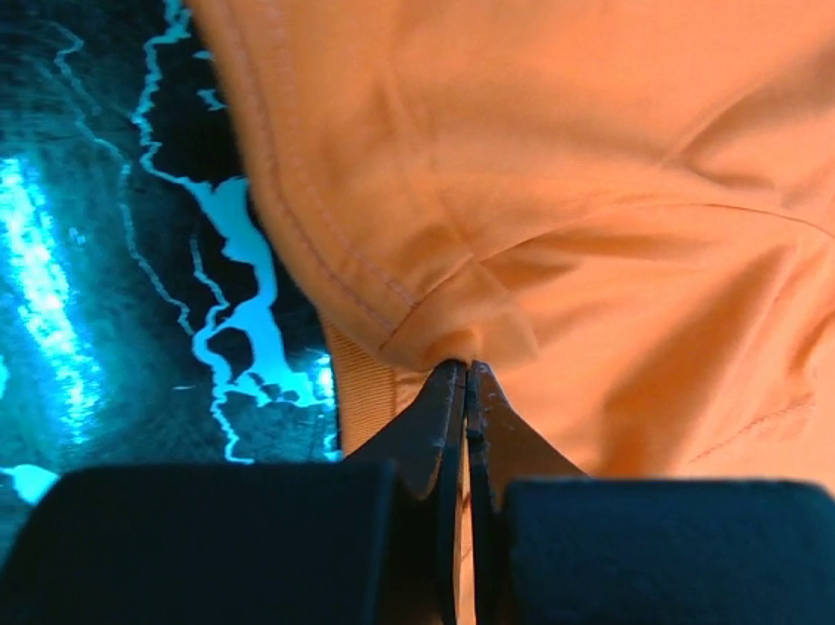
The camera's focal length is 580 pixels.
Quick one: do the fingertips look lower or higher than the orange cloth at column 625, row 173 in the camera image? lower
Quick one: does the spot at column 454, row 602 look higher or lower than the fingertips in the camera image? lower
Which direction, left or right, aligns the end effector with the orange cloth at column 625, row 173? right
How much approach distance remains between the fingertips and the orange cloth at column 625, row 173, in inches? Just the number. 2.1
